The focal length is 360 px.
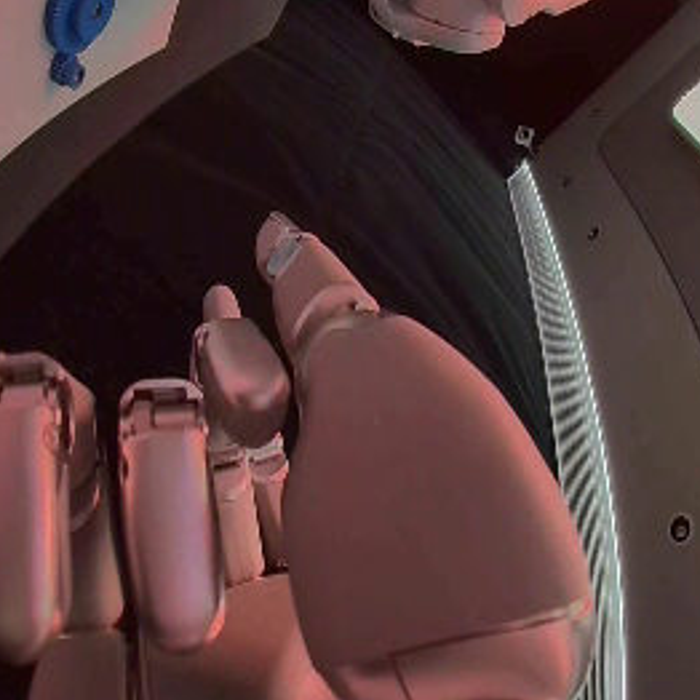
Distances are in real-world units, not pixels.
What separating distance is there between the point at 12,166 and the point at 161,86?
0.240 m

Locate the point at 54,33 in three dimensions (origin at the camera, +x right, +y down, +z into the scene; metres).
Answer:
(-0.180, -0.162, 0.143)

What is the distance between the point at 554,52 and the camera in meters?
2.248

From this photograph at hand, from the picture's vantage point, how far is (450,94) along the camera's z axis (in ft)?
8.548

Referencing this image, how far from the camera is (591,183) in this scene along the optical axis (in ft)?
6.676

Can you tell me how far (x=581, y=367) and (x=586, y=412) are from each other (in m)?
0.221

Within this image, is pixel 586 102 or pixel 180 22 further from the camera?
pixel 586 102

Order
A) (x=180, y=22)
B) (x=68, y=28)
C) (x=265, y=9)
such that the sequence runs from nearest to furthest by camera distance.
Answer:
(x=68, y=28), (x=180, y=22), (x=265, y=9)

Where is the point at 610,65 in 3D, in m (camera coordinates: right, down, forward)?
(2.120, -1.821, 2.143)

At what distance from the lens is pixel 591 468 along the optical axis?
126.7 centimetres

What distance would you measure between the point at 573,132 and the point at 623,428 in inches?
82.26

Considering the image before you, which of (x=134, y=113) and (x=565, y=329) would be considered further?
(x=565, y=329)

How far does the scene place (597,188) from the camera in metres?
1.972

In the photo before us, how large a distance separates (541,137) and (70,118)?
334.7 cm

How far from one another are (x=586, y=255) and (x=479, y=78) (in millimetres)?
1483

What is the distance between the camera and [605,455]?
1.290 metres

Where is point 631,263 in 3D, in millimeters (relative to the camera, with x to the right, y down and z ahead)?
(1486, -369, 1559)

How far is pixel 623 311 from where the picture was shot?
4.943 ft

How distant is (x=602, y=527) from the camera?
1113mm

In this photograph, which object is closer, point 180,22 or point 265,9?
point 180,22

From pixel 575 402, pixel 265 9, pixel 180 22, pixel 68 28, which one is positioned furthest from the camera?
pixel 575 402

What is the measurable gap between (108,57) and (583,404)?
5.936 feet

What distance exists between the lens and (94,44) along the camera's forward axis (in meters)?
0.198
